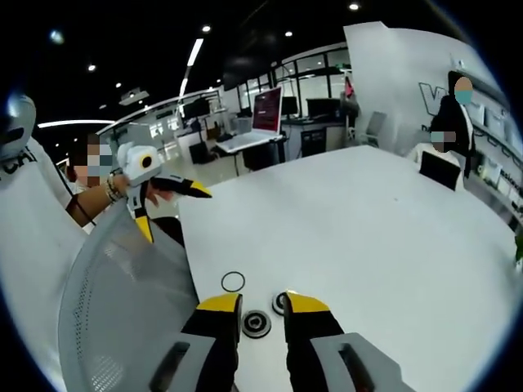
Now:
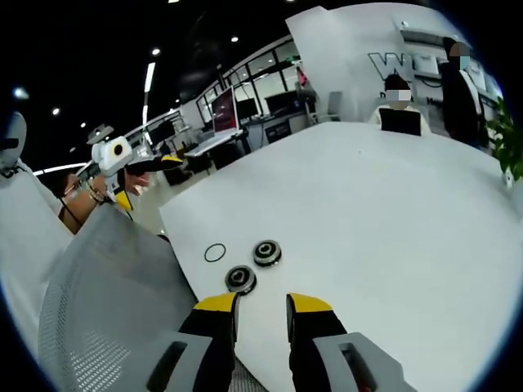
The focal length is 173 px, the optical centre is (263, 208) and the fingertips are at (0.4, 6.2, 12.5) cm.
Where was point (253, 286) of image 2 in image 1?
[267, 333]
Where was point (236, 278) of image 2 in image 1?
[253, 323]
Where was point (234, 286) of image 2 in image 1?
[250, 330]
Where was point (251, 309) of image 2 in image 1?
[260, 352]
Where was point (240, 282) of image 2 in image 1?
[256, 328]
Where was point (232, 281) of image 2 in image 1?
[248, 325]
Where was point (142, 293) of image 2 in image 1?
[151, 300]
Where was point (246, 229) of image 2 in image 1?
[265, 256]
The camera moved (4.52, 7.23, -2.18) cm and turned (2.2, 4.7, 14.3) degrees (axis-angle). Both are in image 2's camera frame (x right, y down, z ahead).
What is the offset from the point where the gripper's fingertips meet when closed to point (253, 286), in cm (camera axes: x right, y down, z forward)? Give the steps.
Same point in image 1: (267, 333)
Lens distortion: too large to triangulate
Depth by eye ≈ 21.1 cm
Right of the camera ≈ -1.3 cm
Down from the camera ≈ 10.2 cm
Offset = (right, down, depth) − fingertips = (-1.3, 10.2, 21.1) − (0.4, 6.2, 12.5) = (-1.7, 4.0, 8.6) cm
Would the fingertips close on that exact spot? no
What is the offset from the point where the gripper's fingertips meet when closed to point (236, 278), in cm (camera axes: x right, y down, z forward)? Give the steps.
Same point in image 1: (253, 323)
Lens distortion: too large to triangulate
Depth by eye ≈ 21.6 cm
Right of the camera ≈ -3.5 cm
Down from the camera ≈ 9.3 cm
Offset = (right, down, depth) − fingertips = (-3.5, 9.3, 21.6) − (0.4, 6.2, 12.5) = (-3.9, 3.1, 9.1) cm
Would the fingertips close on that exact spot? no
